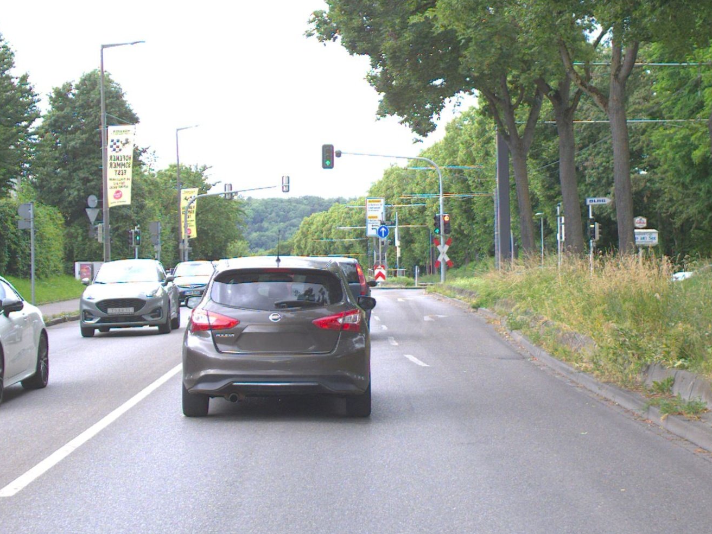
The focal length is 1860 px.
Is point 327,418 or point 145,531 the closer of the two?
point 145,531

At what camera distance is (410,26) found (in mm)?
43977

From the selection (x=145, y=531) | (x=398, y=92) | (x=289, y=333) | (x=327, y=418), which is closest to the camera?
(x=145, y=531)

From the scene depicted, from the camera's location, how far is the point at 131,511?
11187 millimetres

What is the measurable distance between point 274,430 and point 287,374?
502 mm

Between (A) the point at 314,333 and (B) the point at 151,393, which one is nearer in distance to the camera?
(A) the point at 314,333

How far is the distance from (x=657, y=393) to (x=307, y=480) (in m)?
7.26

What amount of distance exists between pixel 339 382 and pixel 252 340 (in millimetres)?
854

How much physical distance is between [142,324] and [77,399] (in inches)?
700

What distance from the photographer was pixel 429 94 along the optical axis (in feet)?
154

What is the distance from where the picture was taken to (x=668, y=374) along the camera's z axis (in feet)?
64.7

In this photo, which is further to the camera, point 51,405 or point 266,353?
point 51,405

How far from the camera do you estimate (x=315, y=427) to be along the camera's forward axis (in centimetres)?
1651

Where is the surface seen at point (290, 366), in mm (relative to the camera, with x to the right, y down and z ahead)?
(-582, 867, 16402)

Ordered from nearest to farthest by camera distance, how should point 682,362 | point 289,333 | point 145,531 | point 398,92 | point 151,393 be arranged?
1. point 145,531
2. point 289,333
3. point 682,362
4. point 151,393
5. point 398,92

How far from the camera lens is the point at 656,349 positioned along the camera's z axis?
20518 mm

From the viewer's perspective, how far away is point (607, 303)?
2741 centimetres

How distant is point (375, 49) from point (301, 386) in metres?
29.0

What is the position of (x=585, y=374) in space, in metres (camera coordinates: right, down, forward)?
(2.86, 1.33, 23.16)

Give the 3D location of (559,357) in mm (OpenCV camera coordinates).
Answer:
(2965, 1304, 27073)

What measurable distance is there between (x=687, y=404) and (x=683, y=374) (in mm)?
1864

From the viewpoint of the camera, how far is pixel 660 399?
18496mm

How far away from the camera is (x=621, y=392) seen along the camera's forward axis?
66.6 ft
